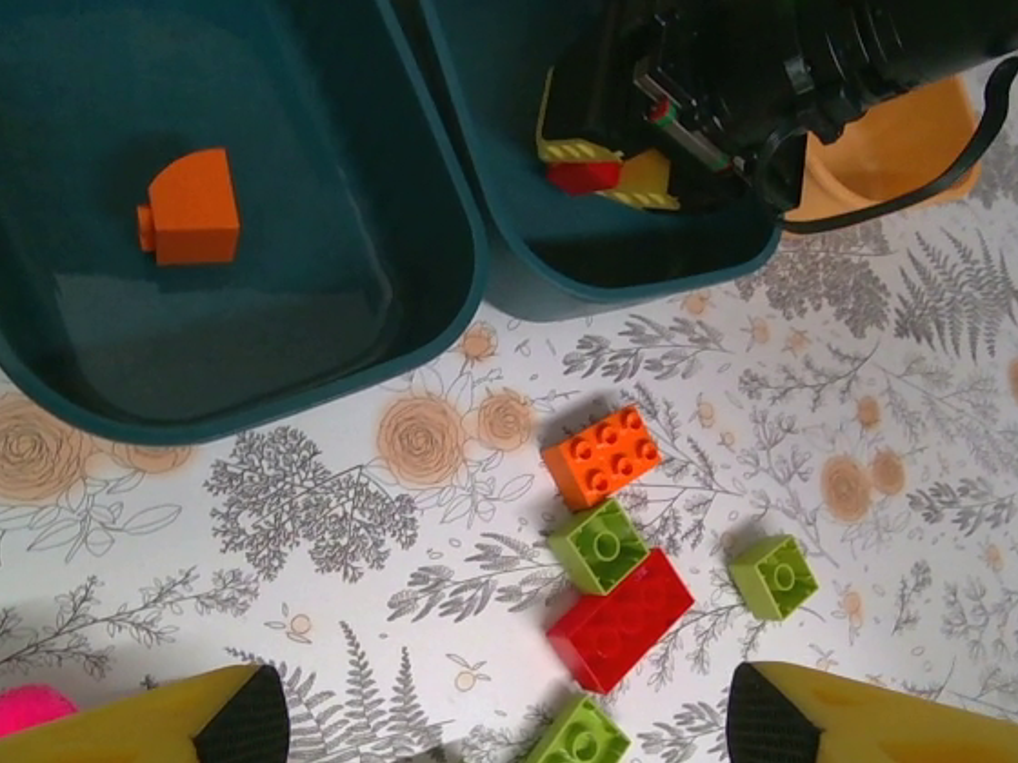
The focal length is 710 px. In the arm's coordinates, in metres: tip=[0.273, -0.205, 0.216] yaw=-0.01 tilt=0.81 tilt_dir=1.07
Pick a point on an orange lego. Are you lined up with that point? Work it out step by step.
Orange lego: pixel (189, 222)
Where the gripper would land if lowered vertically: (276, 643)
Gap right in the image: about -0.044 m
Gap up in the image: about 0.148 m
Image right, in the arm's axes = (cos(yaw), sin(yaw)) = (cos(-0.01), sin(-0.01)) = (1.000, -0.010)
Image up, in the arm's axes = (-sin(yaw), cos(yaw)) = (0.010, 1.000)
Move = gap right * image right + gap up * image up = -0.044 * (1.000, -0.010) + 0.148 * (0.010, 1.000) = (-0.043, 0.148) m
New position = tip + move = (0.273, -0.205) + (-0.043, 0.148) = (0.230, -0.057) m
Distance to move = sqrt((-0.043)^2 + 0.148^2) = 0.154 m
Lined up (within 0.02 m)? 0.154 >= 0.02, so no
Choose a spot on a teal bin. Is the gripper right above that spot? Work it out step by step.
Teal bin: pixel (48, 108)
Where the gripper would land if lowered vertically: (276, 643)
Gap right in the image: about -0.098 m
Gap up in the image: about 0.201 m
Image right, in the arm's axes = (cos(yaw), sin(yaw)) = (cos(-0.01), sin(-0.01)) = (1.000, -0.010)
Image up, in the arm's axes = (-sin(yaw), cos(yaw)) = (0.010, 1.000)
Move = gap right * image right + gap up * image up = -0.098 * (1.000, -0.010) + 0.201 * (0.010, 1.000) = (-0.096, 0.202) m
New position = tip + move = (0.273, -0.205) + (-0.096, 0.202) = (0.177, -0.003) m
Distance to move = sqrt((-0.096)^2 + 0.202^2) = 0.224 m
Lined up (within 0.02 m)? 0.224 >= 0.02, so no
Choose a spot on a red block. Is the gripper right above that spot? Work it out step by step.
Red block: pixel (606, 634)
Where the gripper would land if lowered vertically: (276, 643)
Gap right in the image: about 0.134 m
Gap up in the image: about -0.001 m
Image right, in the arm's axes = (cos(yaw), sin(yaw)) = (cos(-0.01), sin(-0.01)) = (1.000, -0.010)
Image up, in the arm's axes = (-sin(yaw), cos(yaw)) = (0.010, 1.000)
Move = gap right * image right + gap up * image up = 0.134 * (1.000, -0.010) + (-0.001) * (0.010, 1.000) = (0.134, -0.002) m
New position = tip + move = (0.273, -0.205) + (0.134, -0.002) = (0.407, -0.207) m
Distance to move = sqrt(0.134^2 + (-0.002)^2) = 0.134 m
Lined up (within 0.02 m)? 0.134 >= 0.02, so no
